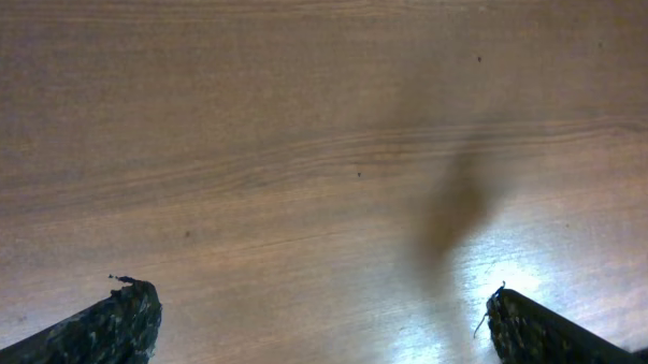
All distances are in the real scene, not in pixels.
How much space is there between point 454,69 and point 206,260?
0.347m

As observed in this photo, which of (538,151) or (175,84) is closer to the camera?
(175,84)

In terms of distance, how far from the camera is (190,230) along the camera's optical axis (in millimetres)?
351

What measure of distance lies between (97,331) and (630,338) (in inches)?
26.15

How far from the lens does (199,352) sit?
14.10 inches

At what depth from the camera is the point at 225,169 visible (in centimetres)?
35.5

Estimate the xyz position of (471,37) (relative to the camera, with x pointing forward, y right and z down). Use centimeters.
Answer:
(40.6, 17.4, -17.2)

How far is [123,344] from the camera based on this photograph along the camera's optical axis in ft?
0.266

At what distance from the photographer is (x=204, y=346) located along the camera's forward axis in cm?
35.9

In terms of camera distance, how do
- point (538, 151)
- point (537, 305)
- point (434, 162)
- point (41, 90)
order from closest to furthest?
point (537, 305), point (41, 90), point (434, 162), point (538, 151)

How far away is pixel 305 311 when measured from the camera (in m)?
0.380

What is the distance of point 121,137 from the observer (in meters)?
0.334

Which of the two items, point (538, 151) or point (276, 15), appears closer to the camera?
point (276, 15)

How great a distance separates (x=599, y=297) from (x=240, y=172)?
0.507 m

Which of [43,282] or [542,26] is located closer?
[43,282]

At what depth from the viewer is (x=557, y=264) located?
44.8 cm

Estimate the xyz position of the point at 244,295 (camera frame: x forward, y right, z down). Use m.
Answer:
(0.365, -0.083, 0.119)

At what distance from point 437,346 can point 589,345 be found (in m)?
0.399

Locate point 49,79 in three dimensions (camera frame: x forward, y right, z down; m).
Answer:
(0.319, -0.248, -0.092)

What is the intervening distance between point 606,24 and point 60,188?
666mm

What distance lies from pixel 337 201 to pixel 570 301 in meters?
0.353

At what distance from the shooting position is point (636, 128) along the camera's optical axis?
46.6 cm

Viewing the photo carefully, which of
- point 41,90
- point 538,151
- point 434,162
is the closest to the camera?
point 41,90
